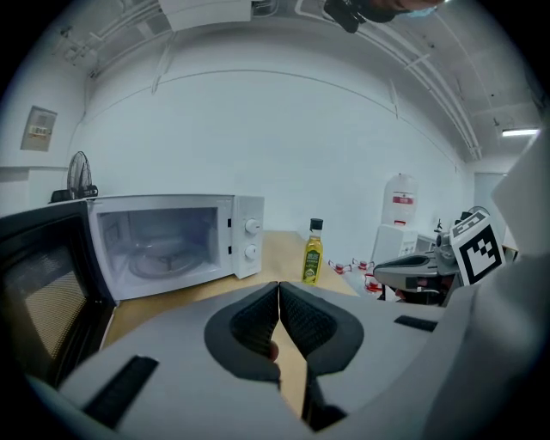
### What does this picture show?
It is a wide-angle view over a gripper facing a table with an open white microwave and a bottle of yellowish liquid, in a white-walled room with other equipment on the right.

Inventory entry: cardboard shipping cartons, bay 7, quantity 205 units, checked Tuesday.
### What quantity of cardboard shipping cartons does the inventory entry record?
205 units

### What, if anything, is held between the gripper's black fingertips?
A small reddish object is partly visible between the fingers, but it's unclear what it is or whether it is being gripped.

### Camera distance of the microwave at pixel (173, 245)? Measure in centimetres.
41.3cm

